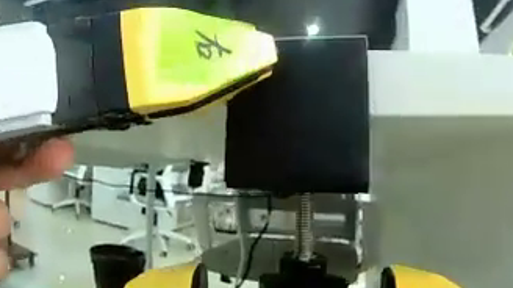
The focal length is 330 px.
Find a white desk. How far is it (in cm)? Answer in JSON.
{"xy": [487, 83], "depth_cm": 10.9}
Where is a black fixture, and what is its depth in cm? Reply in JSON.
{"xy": [299, 115], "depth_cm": 11.0}
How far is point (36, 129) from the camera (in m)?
0.064
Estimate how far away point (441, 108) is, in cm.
10.9
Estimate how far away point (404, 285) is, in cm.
8.3
